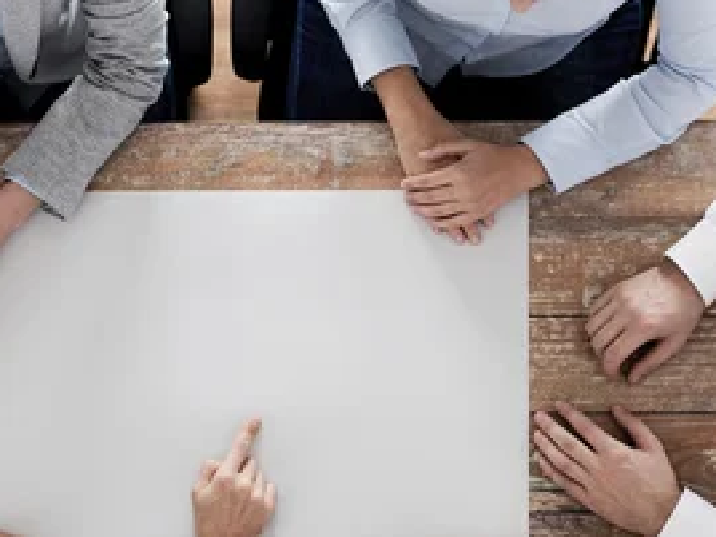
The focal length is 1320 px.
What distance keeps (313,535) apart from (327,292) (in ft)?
0.92

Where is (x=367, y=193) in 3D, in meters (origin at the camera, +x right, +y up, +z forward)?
(0.01, 0.09, 1.58)

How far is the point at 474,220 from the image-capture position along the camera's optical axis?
1.55m

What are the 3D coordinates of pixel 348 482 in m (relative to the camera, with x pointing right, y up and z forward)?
(-0.01, -0.25, 1.51)

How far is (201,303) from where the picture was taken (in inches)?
60.1

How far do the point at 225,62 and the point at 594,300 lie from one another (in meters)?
0.99

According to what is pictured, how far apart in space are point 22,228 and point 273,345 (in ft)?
1.07

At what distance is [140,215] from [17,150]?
161 mm

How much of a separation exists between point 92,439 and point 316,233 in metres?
0.36

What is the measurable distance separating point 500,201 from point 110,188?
0.46 m

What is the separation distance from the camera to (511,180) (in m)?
1.57

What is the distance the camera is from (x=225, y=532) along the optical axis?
1.43 m

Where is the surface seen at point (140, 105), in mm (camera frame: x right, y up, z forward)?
(-260, 194, 1575)

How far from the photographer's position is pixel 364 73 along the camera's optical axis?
1.69 m

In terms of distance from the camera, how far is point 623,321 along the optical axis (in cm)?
153

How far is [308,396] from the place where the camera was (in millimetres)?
1518

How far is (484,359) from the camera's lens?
5.07 feet

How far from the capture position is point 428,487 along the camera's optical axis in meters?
1.51
